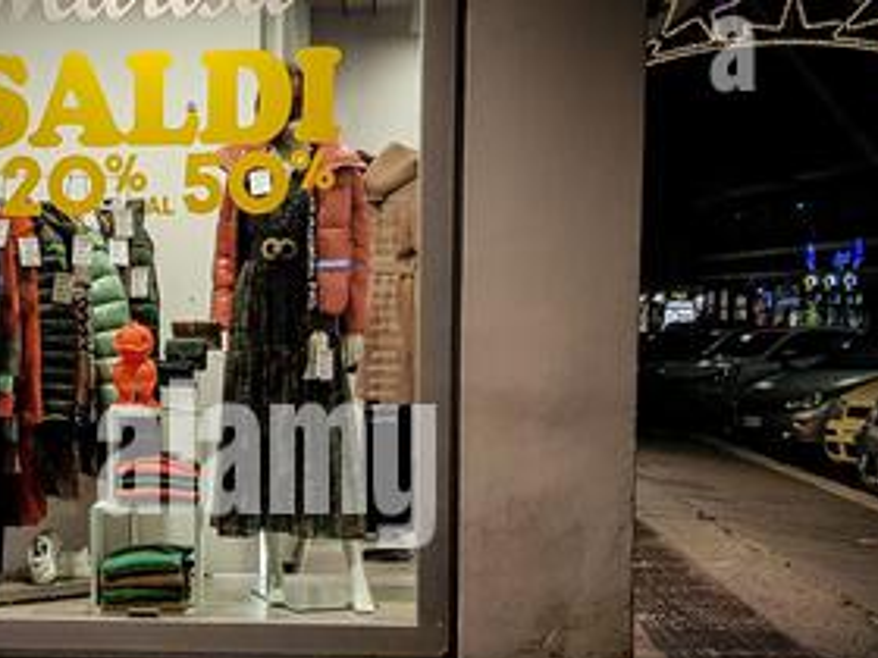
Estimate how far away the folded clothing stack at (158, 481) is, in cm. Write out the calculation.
Endpoints: (116, 477), (199, 479)
Actual span ≈ 39.1 cm
Apparent span = √((199 − 116)² + (479 − 477)²) = 83 px
Focal length ≈ 1600 px
Depth = focal length × actual span ÷ apparent span = 1600 × 39.1 ÷ 83 = 753.7 cm
